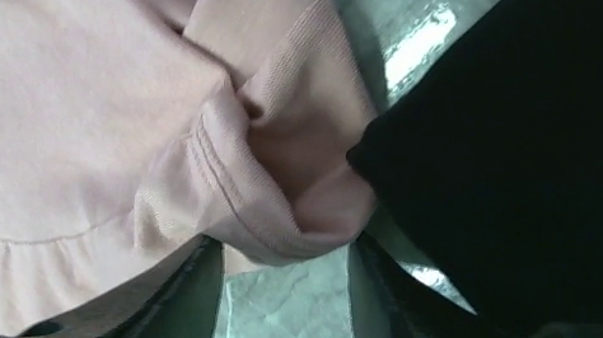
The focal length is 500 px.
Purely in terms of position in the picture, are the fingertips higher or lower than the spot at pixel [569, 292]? Higher.
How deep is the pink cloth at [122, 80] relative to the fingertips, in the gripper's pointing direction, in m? Approx. 0.049 meters.
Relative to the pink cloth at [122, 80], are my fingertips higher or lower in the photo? Lower.
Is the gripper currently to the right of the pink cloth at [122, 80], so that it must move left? Yes.
